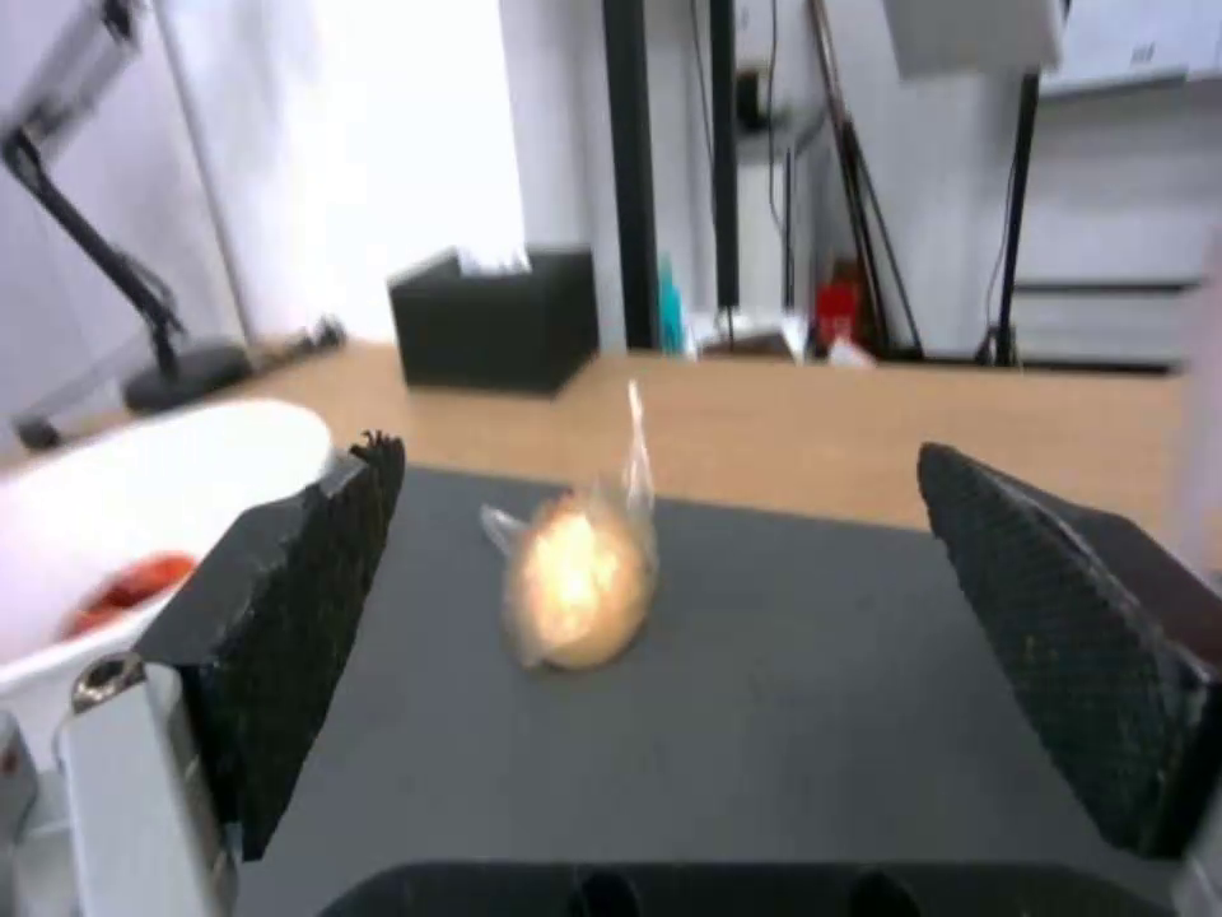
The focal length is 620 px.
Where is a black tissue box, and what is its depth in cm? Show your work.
Pixel: (511, 333)
Opposite edges: (396, 326), (595, 319)
Size in the image = sqrt((595 - 396)**2 + (326 - 319)**2) = 199 px
Physical size ~ 22.2 cm
Depth = focal length * physical size / size in the image = 620 * 22.2 / 199 = 69.2 cm
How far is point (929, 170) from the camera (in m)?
2.482
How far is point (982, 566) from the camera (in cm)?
10.4
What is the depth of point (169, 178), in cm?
89.5
